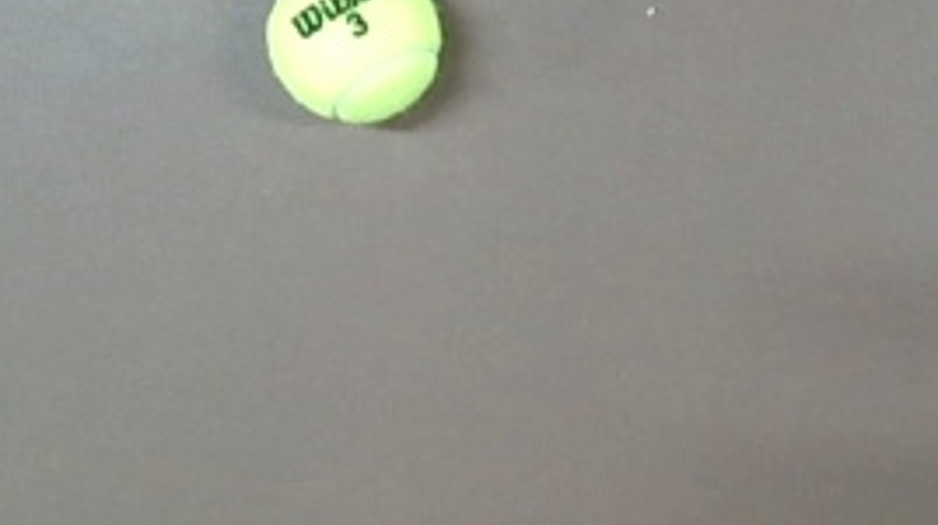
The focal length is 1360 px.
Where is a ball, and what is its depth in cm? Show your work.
Pixel: (355, 36)
Edge pixels: (267, 38), (439, 38)
Apparent size = 439 − 267 = 172 px
Actual size ≈ 6.6 cm
Distance from the camera = focal length × actual size / apparent size = 1360 × 6.6 / 172 = 52.2 cm
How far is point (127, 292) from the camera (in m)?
0.591
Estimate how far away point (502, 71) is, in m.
0.584
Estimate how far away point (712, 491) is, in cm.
60.8
